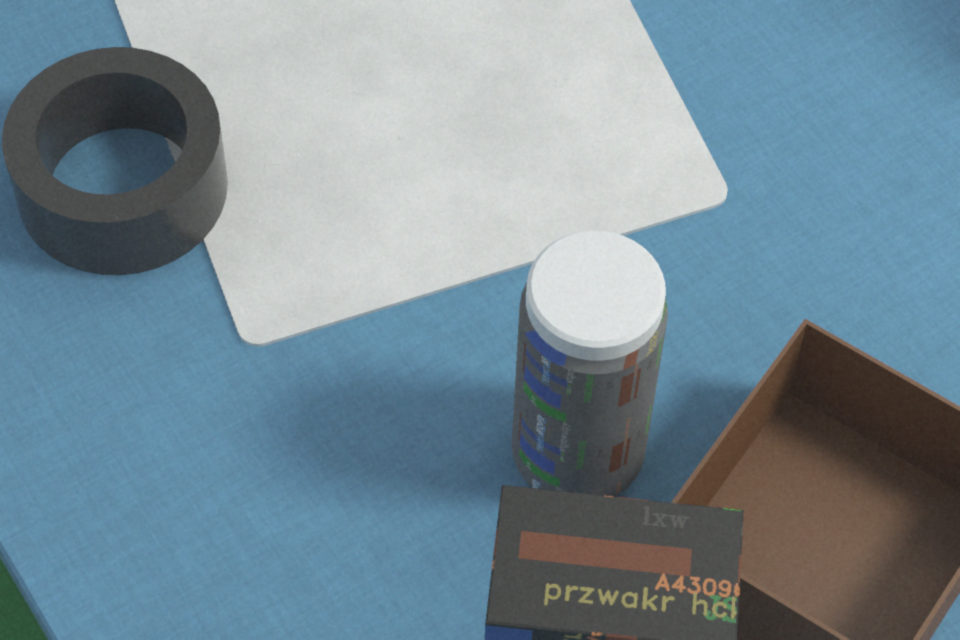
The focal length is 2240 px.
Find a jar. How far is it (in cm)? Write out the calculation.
Pixel: (587, 363)
Edge pixels: (517, 354), (658, 369)
Size in the image = √((658 - 517)² + (369 - 354)²) = 142 px
Physical size ≈ 6.3 cm
Depth = focal length × physical size / size in the image = 2240 × 6.3 / 142 = 99.4 cm
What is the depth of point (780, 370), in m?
1.06
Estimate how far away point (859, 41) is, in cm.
123.2
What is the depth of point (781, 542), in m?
1.07
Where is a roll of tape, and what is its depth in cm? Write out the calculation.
Pixel: (101, 106)
Edge pixels: (88, 51), (148, 270)
Size in the image = √((148 - 88)² + (270 - 51)²) = 227 px
Physical size ≈ 11.9 cm
Depth = focal length × physical size / size in the image = 2240 × 11.9 / 227 = 117.4 cm
